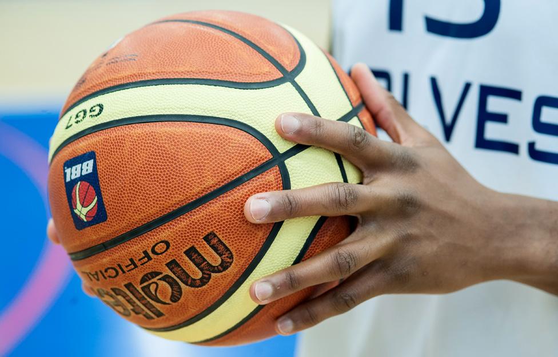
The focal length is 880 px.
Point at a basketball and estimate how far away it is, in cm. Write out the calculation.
Position in the image: (194, 171)
Opposite edges: (142, 326), (249, 15)
Size in pixels = sqrt((249 - 142)**2 + (326 - 15)**2) = 329 px
Physical size ~ 23.9 cm
Distance = focal length * physical size / size in pixels = 880 * 23.9 / 329 = 63.9 cm
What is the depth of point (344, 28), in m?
0.880
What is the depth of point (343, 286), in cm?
66.5
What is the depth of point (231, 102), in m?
0.633
